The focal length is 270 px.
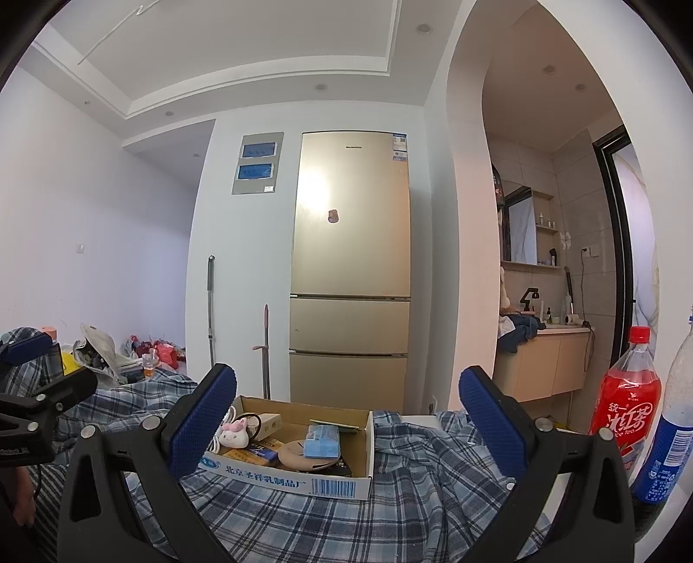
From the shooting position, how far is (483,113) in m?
1.423

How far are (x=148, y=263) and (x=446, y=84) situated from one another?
3397mm

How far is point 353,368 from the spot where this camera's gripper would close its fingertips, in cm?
104.1

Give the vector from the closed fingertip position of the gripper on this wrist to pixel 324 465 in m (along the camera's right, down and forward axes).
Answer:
(-0.026, 0.173, 0.137)

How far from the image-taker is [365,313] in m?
1.131

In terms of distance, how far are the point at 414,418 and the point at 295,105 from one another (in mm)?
2169

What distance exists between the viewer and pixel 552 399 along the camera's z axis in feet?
5.006

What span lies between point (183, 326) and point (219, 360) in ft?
6.734

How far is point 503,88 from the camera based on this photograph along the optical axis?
43.78 inches

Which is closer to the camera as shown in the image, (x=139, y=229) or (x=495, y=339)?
(x=495, y=339)

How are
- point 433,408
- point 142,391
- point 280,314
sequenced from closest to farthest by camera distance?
point 142,391 < point 433,408 < point 280,314

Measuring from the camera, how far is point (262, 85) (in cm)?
146.9

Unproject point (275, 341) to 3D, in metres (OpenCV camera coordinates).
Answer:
(-0.454, 0.336, 1.657)

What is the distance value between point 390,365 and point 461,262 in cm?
59.3

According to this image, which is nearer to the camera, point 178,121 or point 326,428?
point 326,428

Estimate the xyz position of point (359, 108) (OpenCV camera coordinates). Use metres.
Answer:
(0.107, -1.383, 1.697)

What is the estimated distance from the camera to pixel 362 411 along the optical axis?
1.363 feet

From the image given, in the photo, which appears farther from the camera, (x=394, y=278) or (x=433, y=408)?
(x=433, y=408)

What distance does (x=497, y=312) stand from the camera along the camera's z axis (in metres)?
1.184

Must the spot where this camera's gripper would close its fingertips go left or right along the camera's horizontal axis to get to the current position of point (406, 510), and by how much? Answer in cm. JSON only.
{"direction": "right", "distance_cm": 6.6}

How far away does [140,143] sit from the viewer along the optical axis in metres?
1.834

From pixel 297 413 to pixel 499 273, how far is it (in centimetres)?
118.9

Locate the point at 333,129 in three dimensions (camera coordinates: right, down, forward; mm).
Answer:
(-90, -1168, 1693)

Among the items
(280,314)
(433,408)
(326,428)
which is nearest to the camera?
(326,428)

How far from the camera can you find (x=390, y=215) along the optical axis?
1143mm

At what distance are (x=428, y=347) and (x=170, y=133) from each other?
290.4 cm

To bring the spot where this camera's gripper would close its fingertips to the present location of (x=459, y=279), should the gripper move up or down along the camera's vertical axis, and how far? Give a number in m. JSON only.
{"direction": "up", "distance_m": 0.082}
